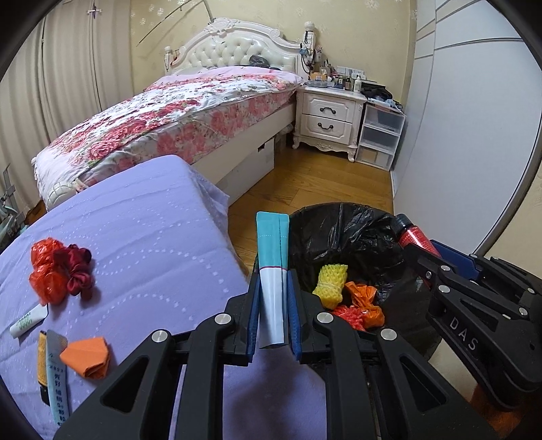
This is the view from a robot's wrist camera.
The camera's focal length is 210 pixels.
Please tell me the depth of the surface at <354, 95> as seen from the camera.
The depth is 122.6 centimetres.
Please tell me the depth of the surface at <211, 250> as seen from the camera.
Maybe 16.4 centimetres.
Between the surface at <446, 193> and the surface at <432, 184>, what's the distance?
Just about 15.6 centimetres.
